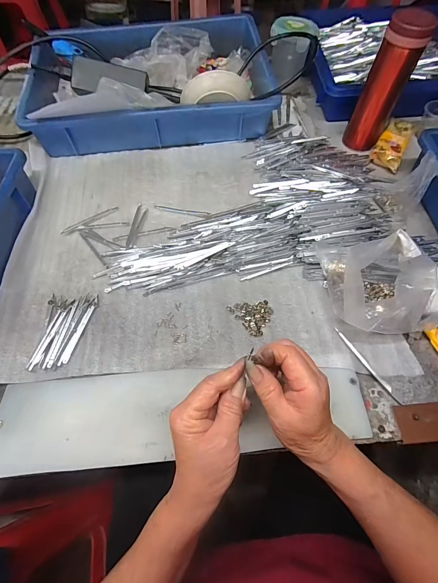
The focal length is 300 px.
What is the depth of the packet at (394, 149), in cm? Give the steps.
Edges: (405, 120), (381, 167)
True size ≈ 9.6 cm
Apparent size = √((405 - 381)² + (167 - 120)²) = 53 px
Depth = focal length × true size / apparent size = 300 × 9.6 / 53 = 54.3 cm
